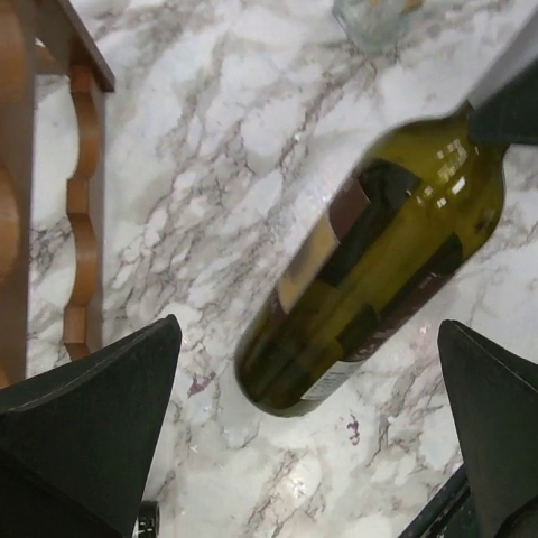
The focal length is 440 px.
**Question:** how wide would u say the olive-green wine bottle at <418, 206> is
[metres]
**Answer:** 0.065 m

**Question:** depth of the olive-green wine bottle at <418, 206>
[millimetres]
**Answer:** 188 mm

